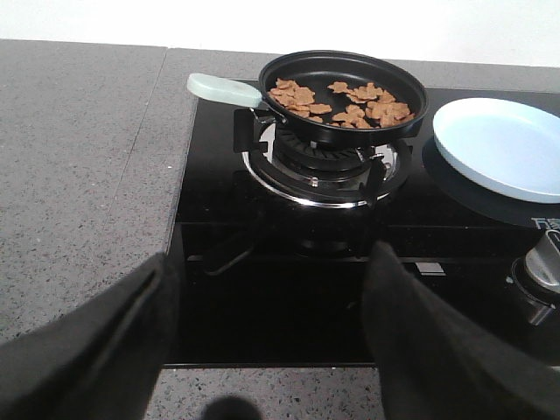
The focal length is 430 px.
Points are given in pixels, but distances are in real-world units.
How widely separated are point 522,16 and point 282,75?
449 millimetres

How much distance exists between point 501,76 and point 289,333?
571mm

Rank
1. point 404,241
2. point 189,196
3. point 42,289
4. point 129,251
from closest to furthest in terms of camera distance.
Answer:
point 42,289, point 129,251, point 404,241, point 189,196

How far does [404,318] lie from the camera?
0.096m

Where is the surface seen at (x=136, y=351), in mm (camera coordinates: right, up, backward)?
(-30, -33, -90)

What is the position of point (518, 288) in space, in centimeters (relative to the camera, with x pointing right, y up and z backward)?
(19.5, -8.0, -35.6)

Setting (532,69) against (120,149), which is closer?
(120,149)

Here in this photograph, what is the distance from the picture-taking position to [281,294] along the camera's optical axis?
1.103 ft

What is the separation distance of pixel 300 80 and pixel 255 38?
240 millimetres

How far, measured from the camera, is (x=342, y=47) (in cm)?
68.4

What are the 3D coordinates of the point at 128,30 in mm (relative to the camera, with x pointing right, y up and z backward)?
(-230, 242, -651)

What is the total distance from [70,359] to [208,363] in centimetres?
24.1

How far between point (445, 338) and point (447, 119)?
0.489 metres

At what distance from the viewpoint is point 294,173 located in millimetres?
430

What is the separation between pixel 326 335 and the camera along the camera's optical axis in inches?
12.29

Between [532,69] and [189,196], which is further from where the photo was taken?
[532,69]

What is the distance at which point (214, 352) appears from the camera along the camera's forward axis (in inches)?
11.68

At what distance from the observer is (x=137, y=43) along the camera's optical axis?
0.665 metres

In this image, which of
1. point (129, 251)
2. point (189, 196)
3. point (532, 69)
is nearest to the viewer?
point (129, 251)

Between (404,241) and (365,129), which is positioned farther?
(404,241)

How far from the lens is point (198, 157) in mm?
459

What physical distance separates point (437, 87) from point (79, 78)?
1.650 feet

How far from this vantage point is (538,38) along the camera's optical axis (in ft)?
2.266
